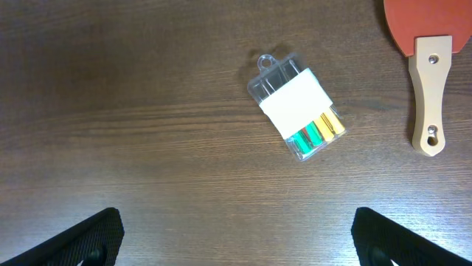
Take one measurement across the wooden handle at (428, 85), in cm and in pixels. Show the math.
Physical span ≈ 12.7 cm
Opposite edges: (424, 153), (431, 37)
Span in the image = √((431 - 424)² + (153 - 37)²) = 116 px
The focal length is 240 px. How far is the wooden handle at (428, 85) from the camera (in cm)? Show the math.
Depth = focal length × physical span / span in the image = 240 × 12.7 / 116 = 26.3 cm
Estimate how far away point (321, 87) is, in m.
0.27
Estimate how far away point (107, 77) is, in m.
0.34
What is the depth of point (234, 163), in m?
0.31
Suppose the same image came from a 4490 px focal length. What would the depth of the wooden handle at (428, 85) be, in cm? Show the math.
Depth = focal length × physical span / span in the image = 4490 × 12.7 / 116 = 491.6 cm
